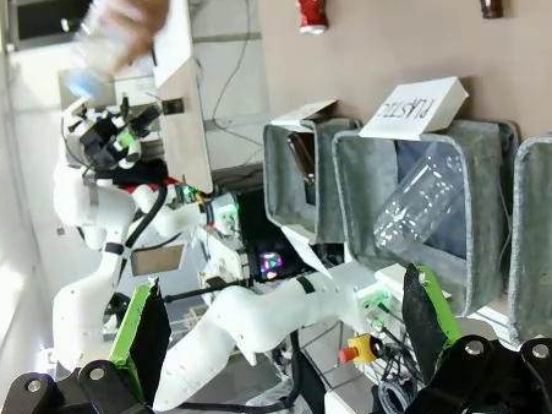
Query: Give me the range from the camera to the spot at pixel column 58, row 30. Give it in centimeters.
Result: 479.3
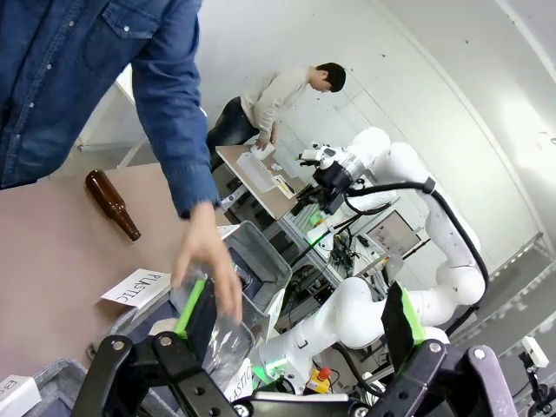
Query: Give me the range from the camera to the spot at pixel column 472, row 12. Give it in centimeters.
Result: 216.1
